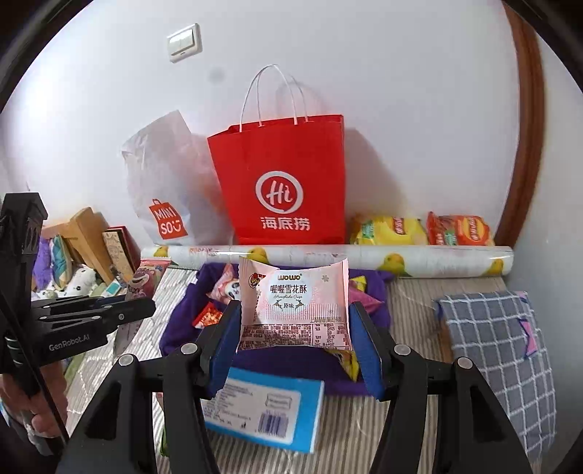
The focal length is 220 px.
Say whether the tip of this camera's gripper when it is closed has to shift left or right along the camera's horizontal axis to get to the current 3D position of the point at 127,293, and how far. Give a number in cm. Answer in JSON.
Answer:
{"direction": "left", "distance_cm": 15.8}

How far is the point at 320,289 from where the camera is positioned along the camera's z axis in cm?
11.4

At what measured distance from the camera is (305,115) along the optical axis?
1.296 ft

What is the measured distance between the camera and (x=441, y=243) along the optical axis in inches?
16.25

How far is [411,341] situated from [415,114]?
424 mm

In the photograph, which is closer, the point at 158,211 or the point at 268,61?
the point at 268,61

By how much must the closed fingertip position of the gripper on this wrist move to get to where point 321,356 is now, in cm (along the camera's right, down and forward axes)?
(3.5, 11.9, 16.5)

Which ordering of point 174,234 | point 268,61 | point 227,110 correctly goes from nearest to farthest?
point 268,61 < point 227,110 < point 174,234

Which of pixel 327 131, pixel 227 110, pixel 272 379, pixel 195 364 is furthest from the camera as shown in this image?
pixel 227 110

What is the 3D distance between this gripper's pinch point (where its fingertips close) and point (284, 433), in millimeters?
163

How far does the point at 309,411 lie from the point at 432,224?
45.1 centimetres

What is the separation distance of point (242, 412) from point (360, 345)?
0.197 meters

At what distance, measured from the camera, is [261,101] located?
15.21 inches

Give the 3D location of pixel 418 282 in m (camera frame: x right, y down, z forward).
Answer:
(0.238, 0.066, 0.386)

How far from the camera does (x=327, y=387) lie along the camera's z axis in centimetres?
23.4

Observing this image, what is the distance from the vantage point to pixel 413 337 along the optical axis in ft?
0.987

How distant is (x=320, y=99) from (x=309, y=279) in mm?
402

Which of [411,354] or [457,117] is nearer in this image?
[411,354]

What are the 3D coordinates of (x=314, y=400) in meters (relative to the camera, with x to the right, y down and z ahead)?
(0.020, 0.164, 0.202)

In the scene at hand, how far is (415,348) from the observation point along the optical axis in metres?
0.286

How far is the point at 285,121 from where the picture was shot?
0.396m

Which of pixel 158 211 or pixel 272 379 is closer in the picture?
pixel 272 379

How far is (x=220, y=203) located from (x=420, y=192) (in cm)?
45.1

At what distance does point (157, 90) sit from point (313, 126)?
0.431 meters

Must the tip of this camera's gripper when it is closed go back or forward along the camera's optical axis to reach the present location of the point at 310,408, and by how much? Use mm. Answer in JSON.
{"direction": "forward", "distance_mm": 65}

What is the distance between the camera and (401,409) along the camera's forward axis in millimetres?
45

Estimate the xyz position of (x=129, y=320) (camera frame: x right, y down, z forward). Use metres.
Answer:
(-0.137, 0.060, 0.140)
